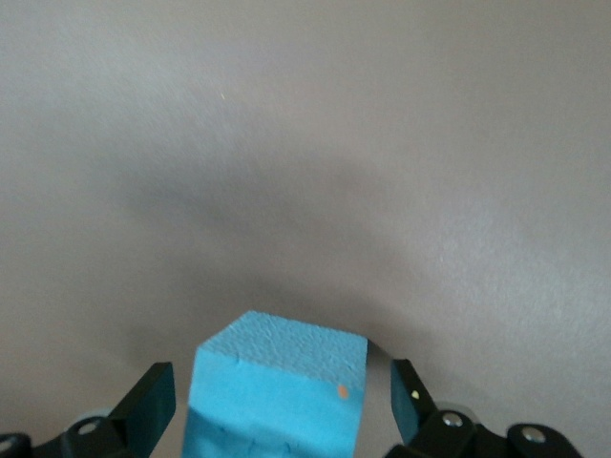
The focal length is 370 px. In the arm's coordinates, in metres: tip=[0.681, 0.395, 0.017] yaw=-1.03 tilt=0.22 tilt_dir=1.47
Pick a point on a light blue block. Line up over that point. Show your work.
Light blue block: at (277, 391)
Going straight down, the gripper lands at: (283, 364)
Offset right in the picture ≈ 0.008 m
Offset up in the picture ≈ 0.008 m (as if seen from straight overhead; perspective puts the point's pixel below the landing spot)
Picture right, in the arm's axes = (cos(yaw), sin(yaw)) = (cos(-1.03), sin(-1.03)) = (0.515, -0.857)
Picture up, in the arm's axes = (-sin(yaw), cos(yaw)) = (0.857, 0.515)
Move = offset right · picture right + offset up · picture up = 0.008 · (0.515, -0.857) + 0.008 · (0.857, 0.515) = (0.011, -0.003) m
New position = tip + move = (0.681, 0.395) + (0.011, -0.003) = (0.692, 0.392) m
Distance to move = √(0.011² + (-0.003)²) = 0.011 m
Lined up already (within 0.02 m)? 0.011 < 0.02, so yes
